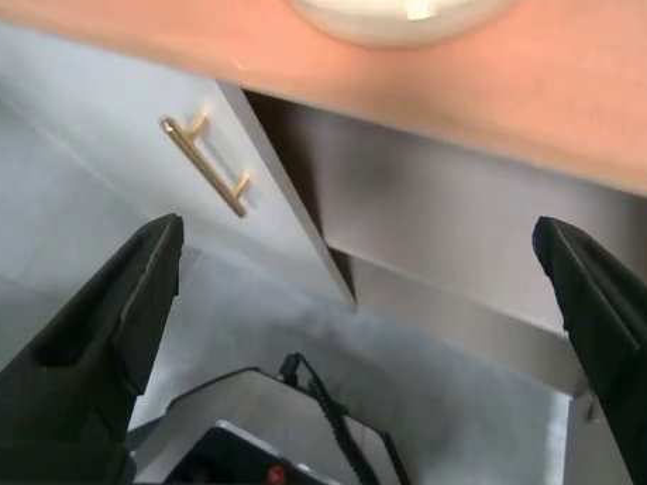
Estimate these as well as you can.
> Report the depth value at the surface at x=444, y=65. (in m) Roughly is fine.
0.21
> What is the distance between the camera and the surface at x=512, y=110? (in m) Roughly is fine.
0.19
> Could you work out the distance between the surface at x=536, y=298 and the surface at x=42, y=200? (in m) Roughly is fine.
0.65
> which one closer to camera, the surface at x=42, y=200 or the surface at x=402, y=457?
surface at x=42, y=200
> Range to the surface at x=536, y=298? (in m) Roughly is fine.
0.50
